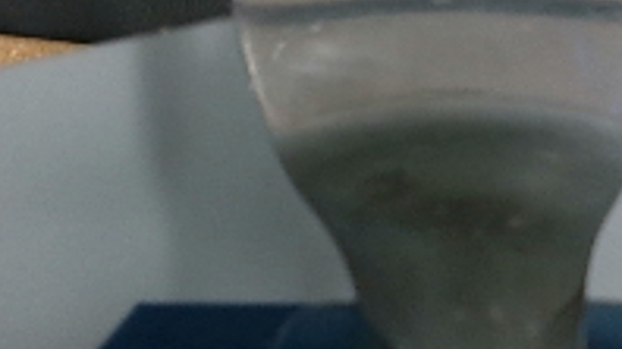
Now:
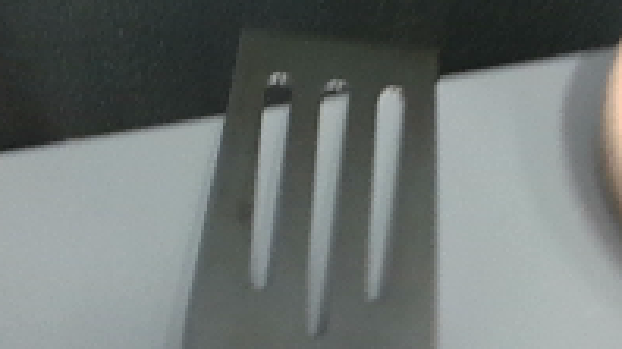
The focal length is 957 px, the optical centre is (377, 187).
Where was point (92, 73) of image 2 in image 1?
out of view
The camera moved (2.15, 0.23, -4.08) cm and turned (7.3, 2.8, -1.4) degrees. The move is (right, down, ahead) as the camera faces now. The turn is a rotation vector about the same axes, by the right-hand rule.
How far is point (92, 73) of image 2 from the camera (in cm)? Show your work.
Match in image 1: out of view, so can't triangulate
Depth by eye ≈ 42.1 cm
